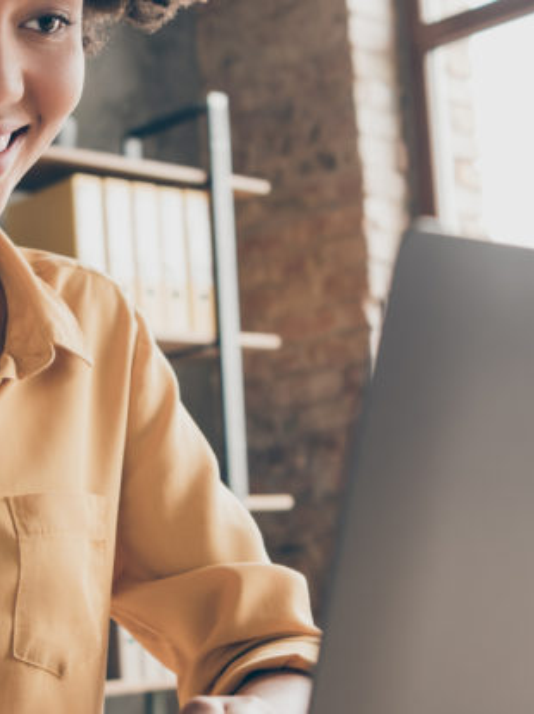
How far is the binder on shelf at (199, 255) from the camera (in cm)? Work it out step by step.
Opposite edges: (195, 190), (204, 338)
True size ≈ 33.1 cm
Size in the image = √((204 - 195)² + (338 - 190)²) = 148 px
Focal length ≈ 1560 px
Depth = focal length × true size / size in the image = 1560 × 33.1 / 148 = 348.9 cm
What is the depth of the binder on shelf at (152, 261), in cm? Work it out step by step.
Opposite edges: (139, 188), (159, 335)
True size ≈ 31.9 cm
Size in the image = √((159 - 139)² + (335 - 188)²) = 148 px
Depth = focal length × true size / size in the image = 1560 × 31.9 / 148 = 336.2 cm
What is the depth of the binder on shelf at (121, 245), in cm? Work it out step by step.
Opposite edges: (121, 180), (131, 298)
True size ≈ 25.2 cm
Size in the image = √((131 - 121)² + (298 - 180)²) = 118 px
Depth = focal length × true size / size in the image = 1560 × 25.2 / 118 = 333.2 cm
